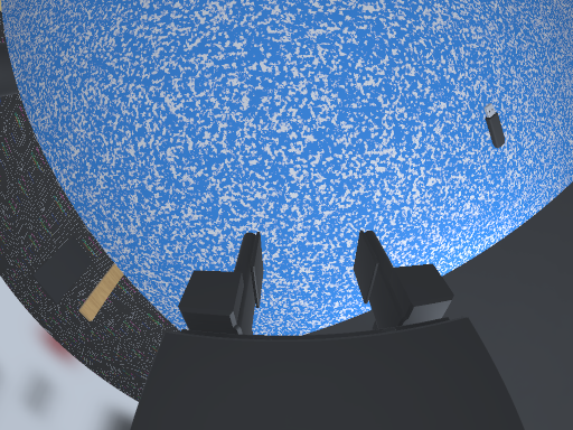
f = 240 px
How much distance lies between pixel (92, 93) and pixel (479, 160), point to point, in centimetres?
41.9
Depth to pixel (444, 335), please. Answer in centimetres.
4.9
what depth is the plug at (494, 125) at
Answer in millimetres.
179
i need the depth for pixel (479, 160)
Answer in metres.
0.206
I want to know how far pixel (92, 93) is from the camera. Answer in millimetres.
166
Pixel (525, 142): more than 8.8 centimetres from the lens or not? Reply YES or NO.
YES
